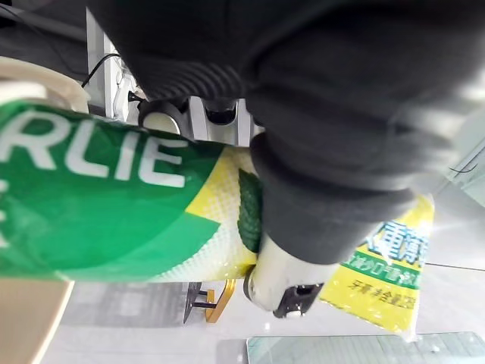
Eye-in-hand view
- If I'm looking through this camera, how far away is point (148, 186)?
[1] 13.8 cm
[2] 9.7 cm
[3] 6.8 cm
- 3
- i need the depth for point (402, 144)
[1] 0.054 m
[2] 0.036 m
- 1
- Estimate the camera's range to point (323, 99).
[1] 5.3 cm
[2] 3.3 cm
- 1
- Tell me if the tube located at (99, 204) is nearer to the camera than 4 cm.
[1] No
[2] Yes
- 1
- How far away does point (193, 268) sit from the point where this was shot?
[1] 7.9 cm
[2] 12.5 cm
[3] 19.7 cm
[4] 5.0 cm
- 1
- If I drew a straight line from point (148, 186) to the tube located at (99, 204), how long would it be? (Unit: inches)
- 0.5 in
